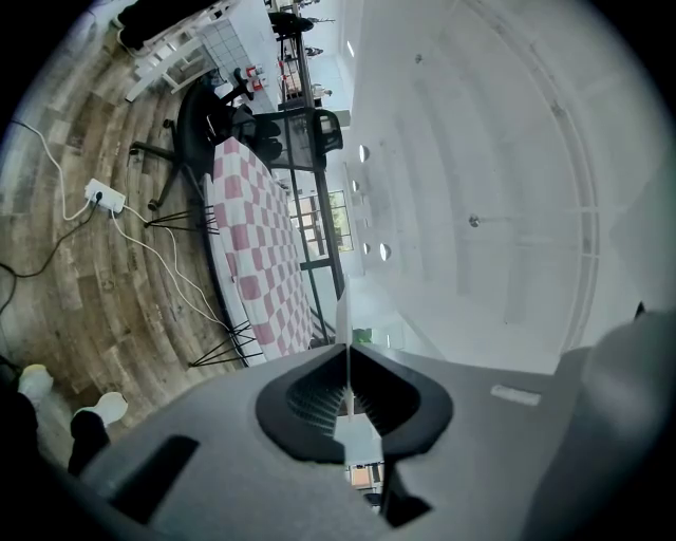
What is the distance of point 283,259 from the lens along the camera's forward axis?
0.893 metres

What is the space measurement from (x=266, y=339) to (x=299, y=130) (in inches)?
52.41

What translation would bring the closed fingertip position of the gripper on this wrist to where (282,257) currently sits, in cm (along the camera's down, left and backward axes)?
(-11.9, 34.4, -77.8)

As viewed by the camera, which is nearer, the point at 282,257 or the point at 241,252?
the point at 241,252

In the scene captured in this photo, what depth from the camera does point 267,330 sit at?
584 millimetres

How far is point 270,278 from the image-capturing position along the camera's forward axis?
690 mm

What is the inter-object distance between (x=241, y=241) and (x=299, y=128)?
3.283 ft

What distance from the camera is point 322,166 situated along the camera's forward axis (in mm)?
1032

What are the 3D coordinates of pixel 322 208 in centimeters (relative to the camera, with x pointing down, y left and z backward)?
(-47.8, 14.5, -122.1)

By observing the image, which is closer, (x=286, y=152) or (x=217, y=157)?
(x=217, y=157)

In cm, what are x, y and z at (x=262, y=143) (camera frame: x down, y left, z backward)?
(-86.0, 53.6, -86.1)

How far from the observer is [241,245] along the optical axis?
1.740 feet

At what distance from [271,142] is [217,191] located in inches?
27.87

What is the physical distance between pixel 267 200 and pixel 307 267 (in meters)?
0.659

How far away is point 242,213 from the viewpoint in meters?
0.527

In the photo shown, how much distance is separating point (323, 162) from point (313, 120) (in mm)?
351

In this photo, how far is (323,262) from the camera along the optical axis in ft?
4.269

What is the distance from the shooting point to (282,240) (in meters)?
0.925

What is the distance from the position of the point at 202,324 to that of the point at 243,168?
3.933ft

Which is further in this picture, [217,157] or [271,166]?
[271,166]

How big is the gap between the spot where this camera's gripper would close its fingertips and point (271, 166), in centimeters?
122.4

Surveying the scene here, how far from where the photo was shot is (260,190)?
0.688 meters

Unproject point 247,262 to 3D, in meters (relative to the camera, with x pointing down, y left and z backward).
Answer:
(-0.023, 0.346, -0.544)
